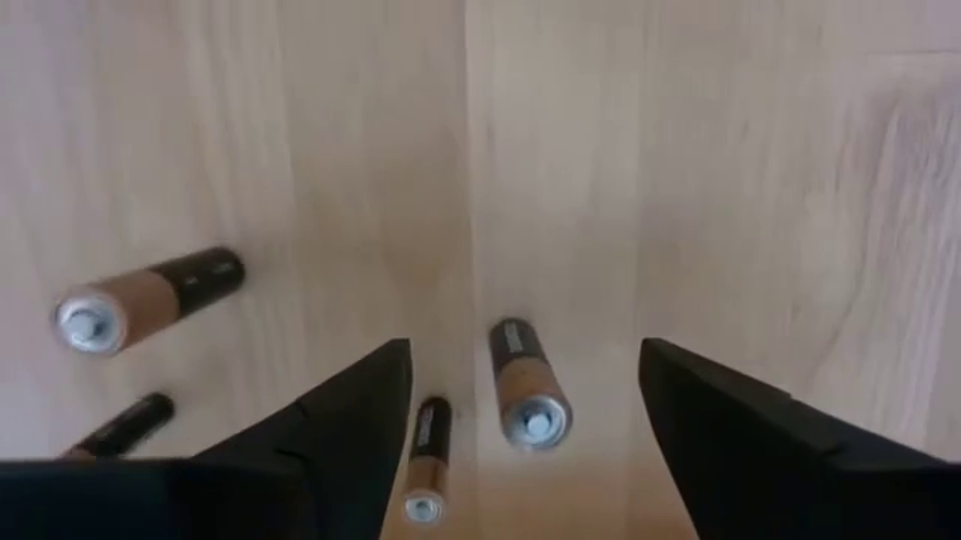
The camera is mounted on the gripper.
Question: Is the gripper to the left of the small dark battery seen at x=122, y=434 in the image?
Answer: No.

